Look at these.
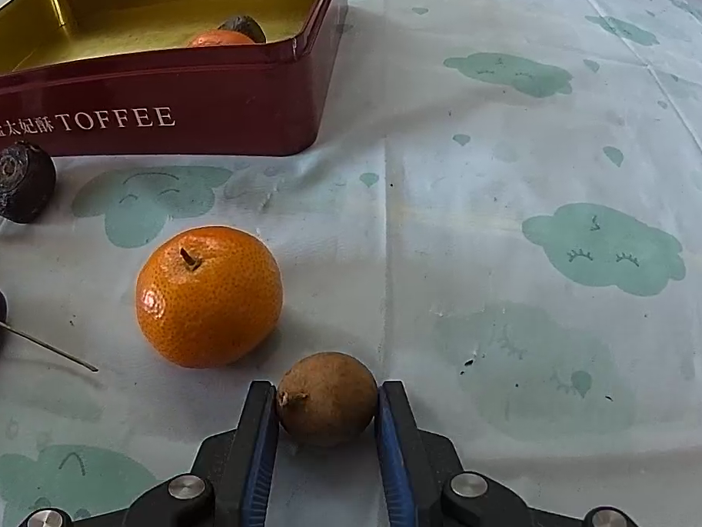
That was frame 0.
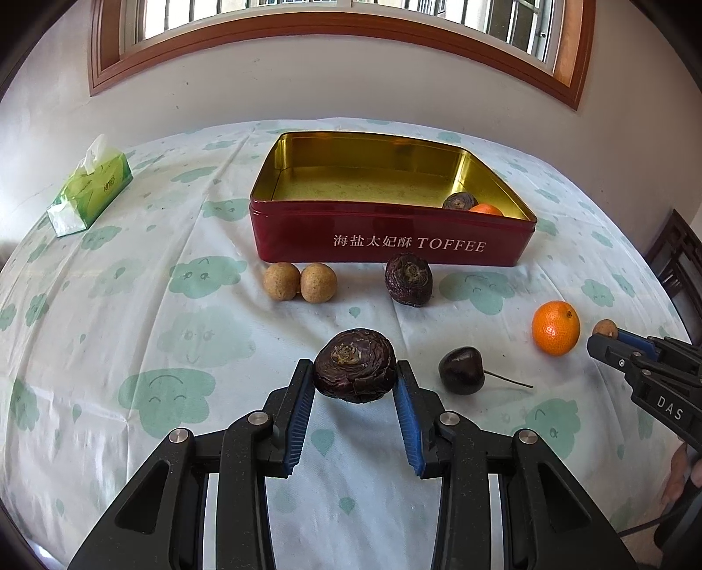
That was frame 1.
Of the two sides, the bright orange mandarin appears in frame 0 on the left.
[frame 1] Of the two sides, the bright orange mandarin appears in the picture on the right.
